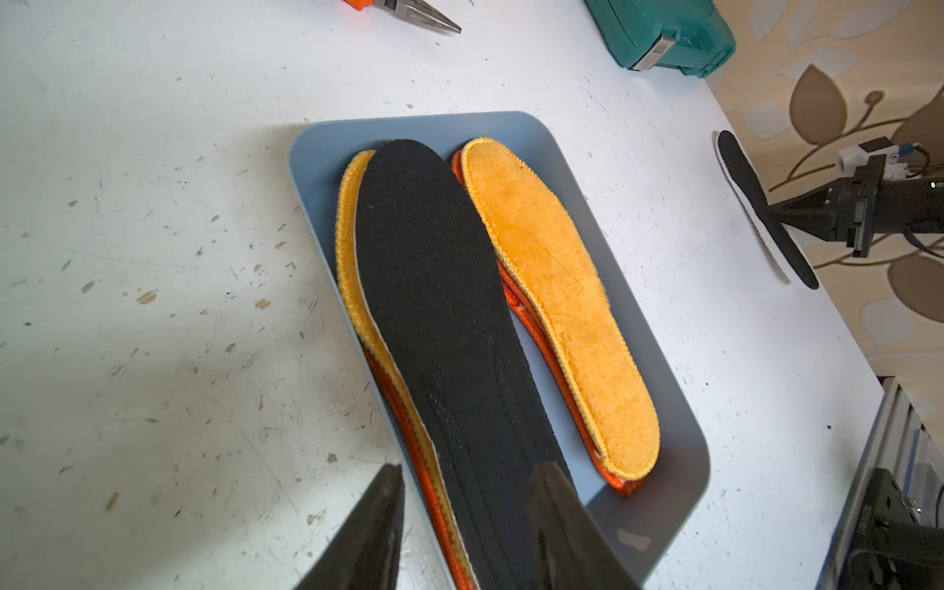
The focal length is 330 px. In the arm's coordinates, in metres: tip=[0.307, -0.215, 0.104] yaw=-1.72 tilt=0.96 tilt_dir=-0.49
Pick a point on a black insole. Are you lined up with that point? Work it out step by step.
Black insole: at (427, 265)
Going straight down, the gripper lands at: (394, 465)
Error right in the picture ≈ 0.000 m
Error up in the picture ≈ 0.091 m
Picture right, in the arm's axes = (cos(yaw), sin(yaw)) = (cos(-1.72), sin(-1.72)) = (-0.149, -0.989)
Picture up, in the arm's axes = (-sin(yaw), cos(yaw)) = (0.989, -0.149)
Move = error right · picture right + error up · picture up = 0.000 · (-0.149, -0.989) + 0.091 · (0.989, -0.149) = (0.090, -0.014) m
Target = tip + move = (0.307, -0.215) + (0.090, -0.014) = (0.397, -0.229) m
Distance to move = √(0.090² + (-0.014)²) = 0.091 m
Lined up (within 0.02 m)? 0.091 ≥ 0.02, so no
